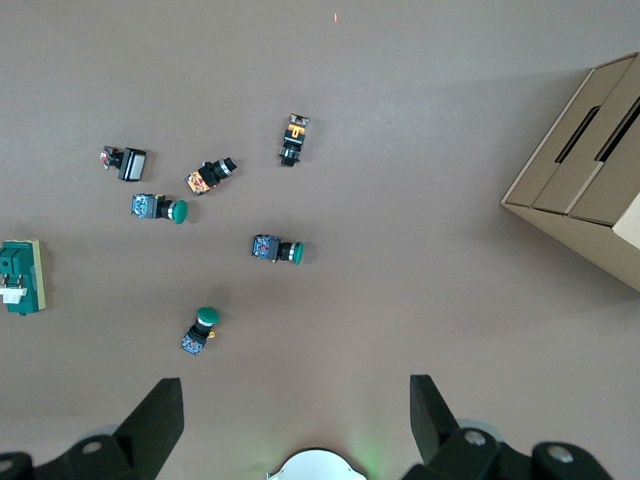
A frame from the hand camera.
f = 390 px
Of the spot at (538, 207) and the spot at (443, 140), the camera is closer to the spot at (538, 207).
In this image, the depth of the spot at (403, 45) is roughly 580 mm.
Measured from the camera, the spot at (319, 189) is 624 mm away.
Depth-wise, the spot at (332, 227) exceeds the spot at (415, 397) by 496 mm.
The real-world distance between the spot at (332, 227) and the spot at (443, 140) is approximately 223 mm.
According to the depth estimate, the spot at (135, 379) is 695 mm from the camera.
